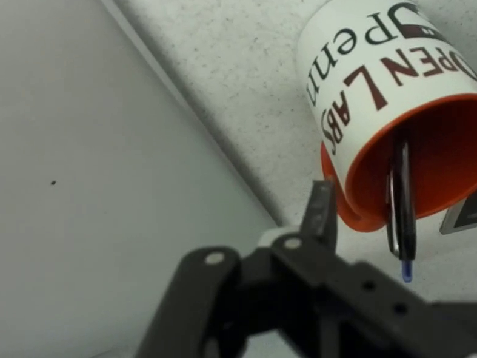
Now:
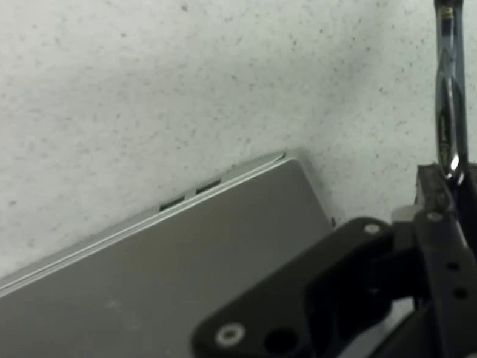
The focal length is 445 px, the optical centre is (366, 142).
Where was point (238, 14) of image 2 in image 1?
out of view
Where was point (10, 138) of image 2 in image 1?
out of view
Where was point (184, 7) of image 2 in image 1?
out of view
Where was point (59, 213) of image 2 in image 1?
out of view
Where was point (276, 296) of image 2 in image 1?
on the gripper
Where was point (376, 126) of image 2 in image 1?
out of view
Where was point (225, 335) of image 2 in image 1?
on the gripper
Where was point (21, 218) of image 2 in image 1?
out of view
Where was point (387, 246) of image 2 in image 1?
on the gripper
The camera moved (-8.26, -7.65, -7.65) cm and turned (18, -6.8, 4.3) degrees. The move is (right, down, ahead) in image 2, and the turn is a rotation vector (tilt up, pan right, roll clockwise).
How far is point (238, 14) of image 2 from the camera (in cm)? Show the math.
Same point in image 1: out of view, so can't triangulate
Depth by eye ~ 20.9 cm
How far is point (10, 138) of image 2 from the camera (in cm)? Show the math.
Same point in image 1: out of view, so can't triangulate
Depth by eye ~ 20.3 cm
